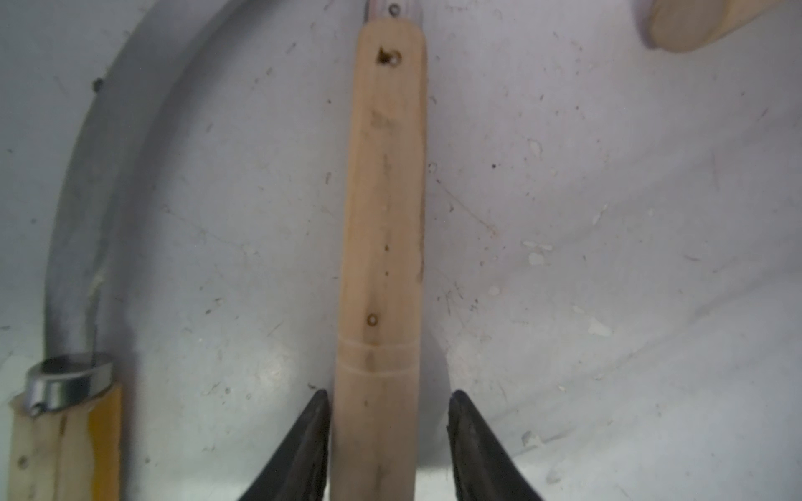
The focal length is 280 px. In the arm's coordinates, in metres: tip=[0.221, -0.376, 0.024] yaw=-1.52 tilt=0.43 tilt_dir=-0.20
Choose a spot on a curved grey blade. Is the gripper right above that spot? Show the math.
Curved grey blade: at (179, 23)
Going straight down, the gripper lands at: (394, 405)
Gap right in the picture ≈ -0.062 m
Gap up in the picture ≈ 0.112 m
Picture right, in the arm's axes = (cos(yaw), sin(yaw)) = (cos(-1.52), sin(-1.52)) = (0.051, -0.999)
Picture up, in the arm's axes = (-sin(yaw), cos(yaw)) = (0.999, 0.051)
Move = gap right * picture right + gap up * picture up = -0.062 * (0.051, -0.999) + 0.112 * (0.999, 0.051) = (0.109, 0.068) m
Target = tip + move = (0.221, -0.376) + (0.109, 0.068) = (0.330, -0.308) m
Distance to move = sqrt(0.109^2 + 0.068^2) = 0.128 m
Lined up (within 0.02 m)? 0.128 >= 0.02, so no
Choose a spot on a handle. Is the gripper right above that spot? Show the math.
Handle: at (65, 444)
Going straight down, the gripper lands at: (394, 405)
Gap right in the picture ≈ -0.088 m
Gap up in the picture ≈ 0.003 m
Picture right, in the arm's axes = (cos(yaw), sin(yaw)) = (cos(-1.52), sin(-1.52)) = (0.051, -0.999)
Picture up, in the arm's axes = (-sin(yaw), cos(yaw)) = (0.999, 0.051)
Move = gap right * picture right + gap up * picture up = -0.088 * (0.051, -0.999) + 0.003 * (0.999, 0.051) = (-0.001, 0.088) m
Target = tip + move = (0.221, -0.376) + (-0.001, 0.088) = (0.220, -0.288) m
Distance to move = sqrt((-0.001)^2 + 0.088^2) = 0.088 m
Lined up (within 0.02 m)? 0.088 >= 0.02, so no
